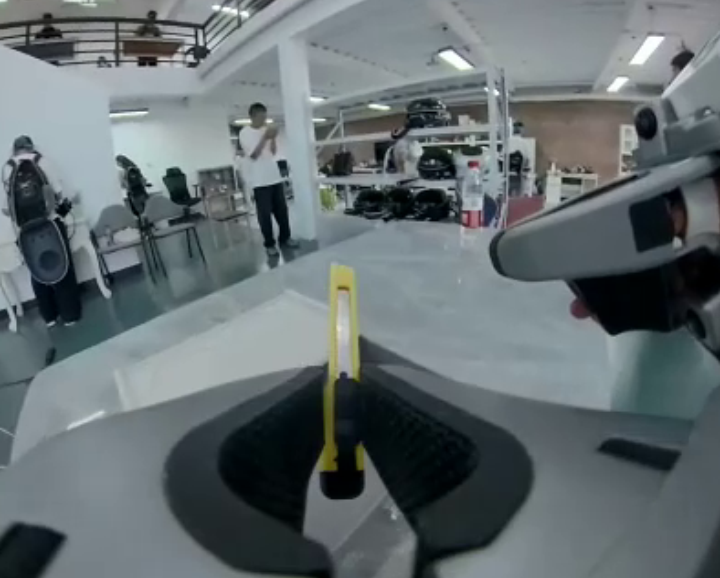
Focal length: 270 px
[request] How much is the distance from the spot at [84, 158] to the utility knife @ [340, 355]? [metres] Number only.
[reply] 3.238
[request] The utility knife @ [340, 355] or the spot at [84, 158], farther from camera?
[reply] spot at [84, 158]
[request] How far away does the spot at [245, 339] sit from the point where this was shot? [metres] Number only.
[reply] 0.306
[request] am i right that the spot at [278, 333] is further from camera than the spot at [402, 13]
[reply] No
